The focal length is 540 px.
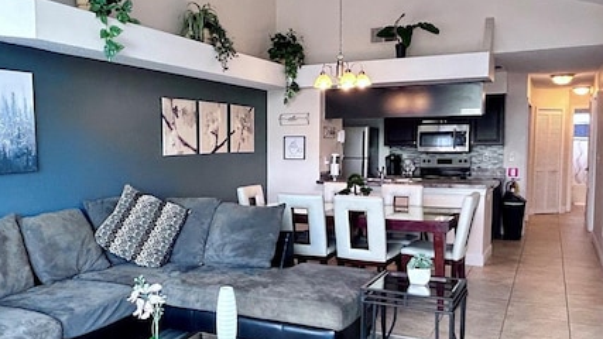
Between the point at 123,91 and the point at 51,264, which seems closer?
the point at 51,264

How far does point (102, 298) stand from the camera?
314cm

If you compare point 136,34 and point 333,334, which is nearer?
point 333,334

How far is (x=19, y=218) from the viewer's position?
3.53m

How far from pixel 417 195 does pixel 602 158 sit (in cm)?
255

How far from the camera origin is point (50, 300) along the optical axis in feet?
10.00

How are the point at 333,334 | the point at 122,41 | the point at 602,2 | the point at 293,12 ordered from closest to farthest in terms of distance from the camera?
the point at 333,334
the point at 122,41
the point at 602,2
the point at 293,12

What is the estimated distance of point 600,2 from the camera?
18.5ft

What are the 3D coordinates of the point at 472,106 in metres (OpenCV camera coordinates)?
(1.91, -0.70, 6.32)

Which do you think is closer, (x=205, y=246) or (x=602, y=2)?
(x=205, y=246)

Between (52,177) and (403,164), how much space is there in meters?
5.73

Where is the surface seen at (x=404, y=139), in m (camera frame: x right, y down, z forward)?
(1.53, -0.45, 8.33)

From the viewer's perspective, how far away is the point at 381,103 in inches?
266

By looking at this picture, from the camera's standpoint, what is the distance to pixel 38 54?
3826mm

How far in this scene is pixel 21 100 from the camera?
3.69 metres

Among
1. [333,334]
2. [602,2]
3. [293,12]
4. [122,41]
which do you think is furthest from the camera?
[293,12]

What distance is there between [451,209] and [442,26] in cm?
221

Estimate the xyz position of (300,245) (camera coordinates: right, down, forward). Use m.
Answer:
(-0.02, 0.67, 4.75)

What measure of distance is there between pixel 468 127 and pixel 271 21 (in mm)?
3196

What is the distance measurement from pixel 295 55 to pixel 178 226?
3151mm

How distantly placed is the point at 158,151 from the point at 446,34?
356 centimetres

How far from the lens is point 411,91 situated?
6622 millimetres

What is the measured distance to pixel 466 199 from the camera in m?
4.66
